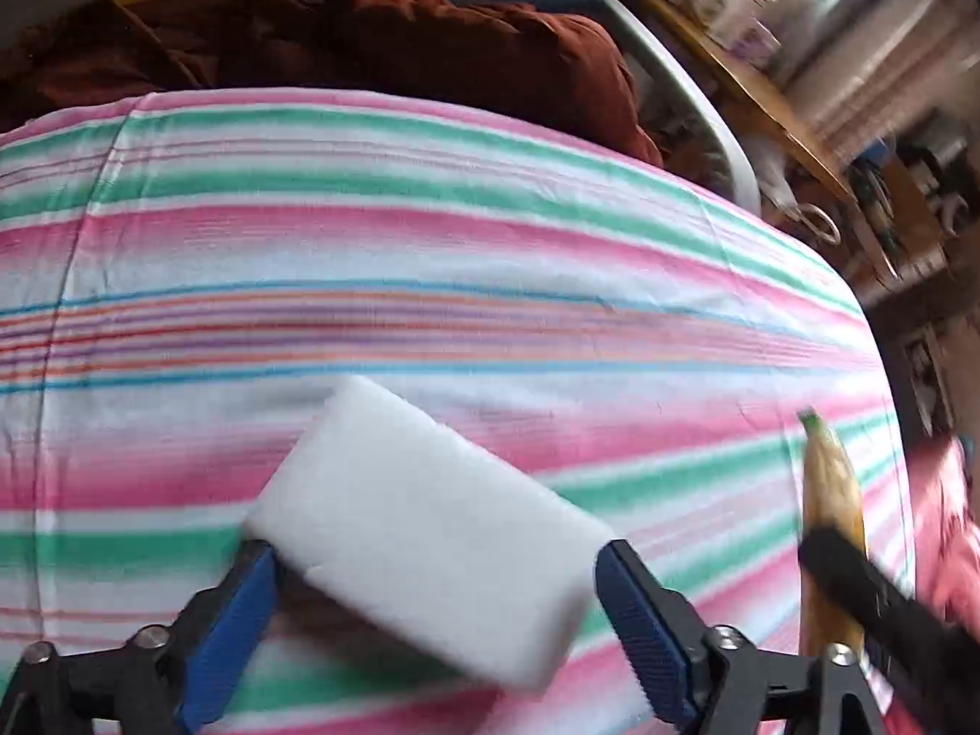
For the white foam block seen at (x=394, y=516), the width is 5.7 cm.
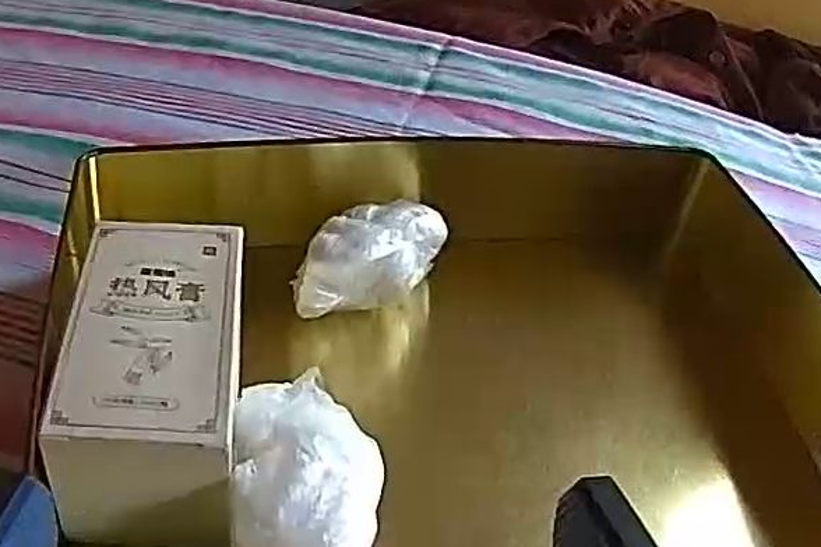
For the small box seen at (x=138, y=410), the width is 5.2 cm.
